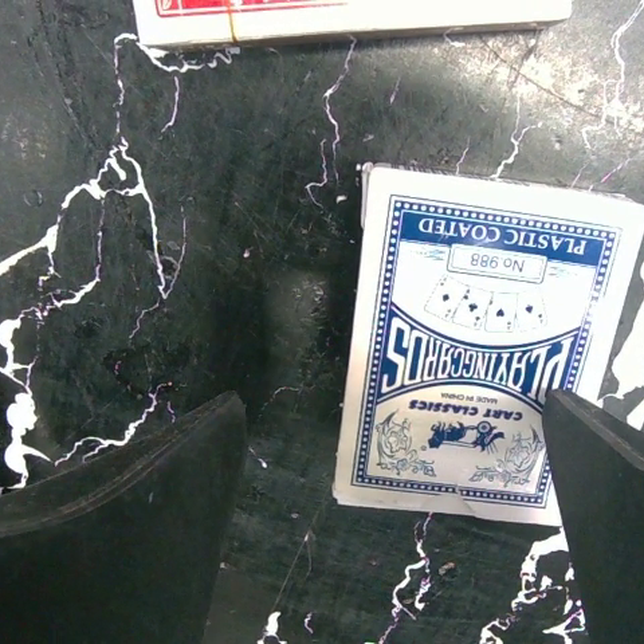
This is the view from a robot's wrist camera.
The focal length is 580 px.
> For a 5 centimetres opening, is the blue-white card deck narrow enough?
no
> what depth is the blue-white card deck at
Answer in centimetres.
13.7 centimetres
